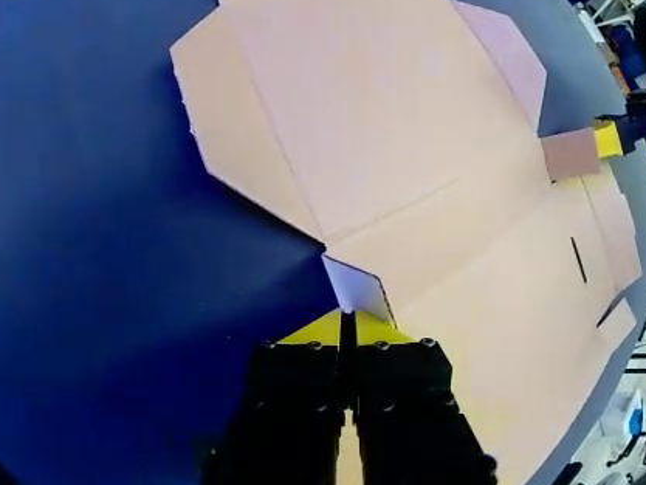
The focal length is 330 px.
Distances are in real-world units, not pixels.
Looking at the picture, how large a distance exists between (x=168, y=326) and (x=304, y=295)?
5.6cm

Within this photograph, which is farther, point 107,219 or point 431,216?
point 431,216

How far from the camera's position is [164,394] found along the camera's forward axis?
0.108m

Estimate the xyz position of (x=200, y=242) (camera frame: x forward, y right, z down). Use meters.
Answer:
(0.121, -0.047, 0.001)

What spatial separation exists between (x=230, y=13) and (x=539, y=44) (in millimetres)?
319

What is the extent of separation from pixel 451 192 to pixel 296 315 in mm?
101

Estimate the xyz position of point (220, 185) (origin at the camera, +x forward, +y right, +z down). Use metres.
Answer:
(0.126, -0.041, -0.022)

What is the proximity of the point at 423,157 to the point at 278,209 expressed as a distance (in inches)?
3.34

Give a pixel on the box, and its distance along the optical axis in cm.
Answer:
(378, 124), 15.2 cm

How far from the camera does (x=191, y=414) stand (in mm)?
110

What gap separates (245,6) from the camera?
0.135m

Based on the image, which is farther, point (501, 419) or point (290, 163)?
point (501, 419)

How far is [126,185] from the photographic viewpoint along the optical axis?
11.3 centimetres

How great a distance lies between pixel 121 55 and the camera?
0.115 metres

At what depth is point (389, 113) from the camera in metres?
0.155

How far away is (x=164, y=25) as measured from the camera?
0.123 meters

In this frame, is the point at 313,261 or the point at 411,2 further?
the point at 411,2

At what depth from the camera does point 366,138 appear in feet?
0.487
